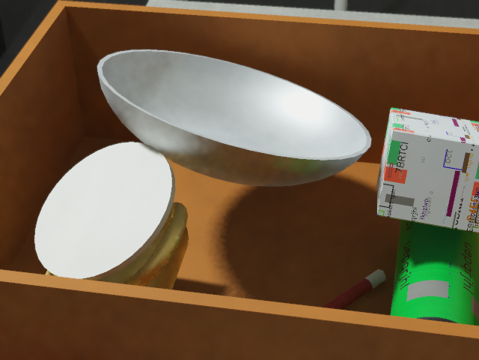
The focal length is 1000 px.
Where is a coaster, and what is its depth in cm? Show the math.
Pixel: (105, 211)
Opposite edges: (47, 269), (162, 155)
Size in the image = √((162 - 47)² + (269 - 155)²) = 162 px
Real size ≈ 9.3 cm
Depth = focal length · real size / size in the image = 1000 · 9.3 / 162 = 57.4 cm
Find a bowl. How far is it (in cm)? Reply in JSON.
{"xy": [230, 118], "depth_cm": 70.3}
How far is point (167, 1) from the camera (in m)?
1.008
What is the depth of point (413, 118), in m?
0.625
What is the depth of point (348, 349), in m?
0.483
